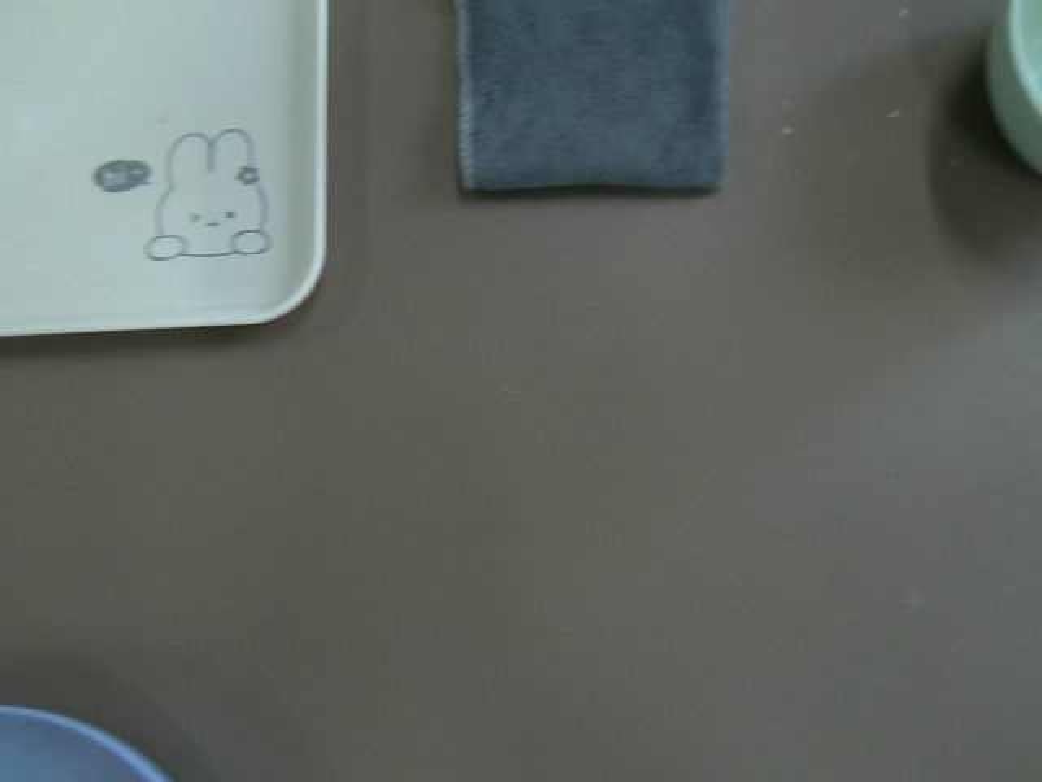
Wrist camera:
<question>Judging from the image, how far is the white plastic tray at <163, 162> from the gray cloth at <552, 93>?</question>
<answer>19.1 centimeters</answer>
